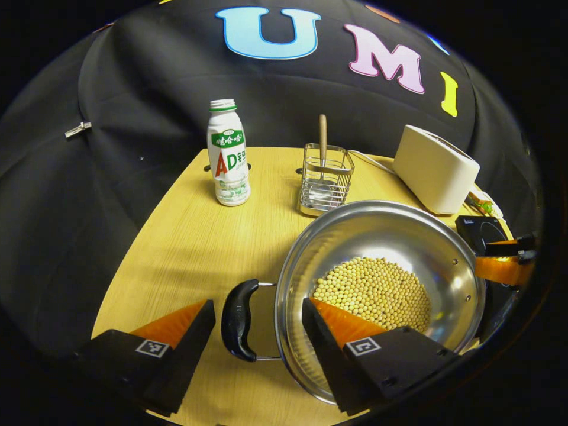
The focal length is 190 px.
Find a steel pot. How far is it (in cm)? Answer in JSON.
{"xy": [373, 228], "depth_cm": 21.5}
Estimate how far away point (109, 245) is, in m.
0.50
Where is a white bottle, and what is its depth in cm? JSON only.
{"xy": [226, 139], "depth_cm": 24.0}
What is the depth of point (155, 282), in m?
0.20
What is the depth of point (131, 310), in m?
0.16
